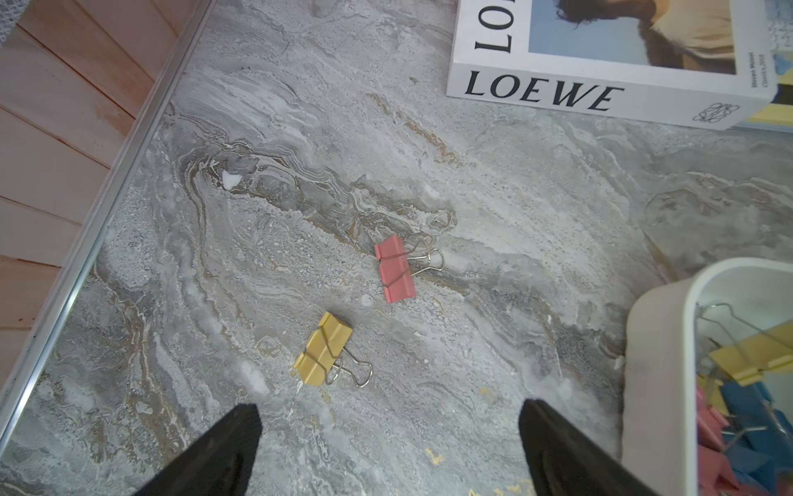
The sideways and vertical offset from the gripper's axis to the white LOEWE book is 19.3 cm right and 9.5 cm up.
Laterally, the yellow clip at 322,360 lies away from the gripper tips by 5.2 cm left.
The off-center distance of the pink clip at 393,270 from the gripper centerline is 0.4 cm right.
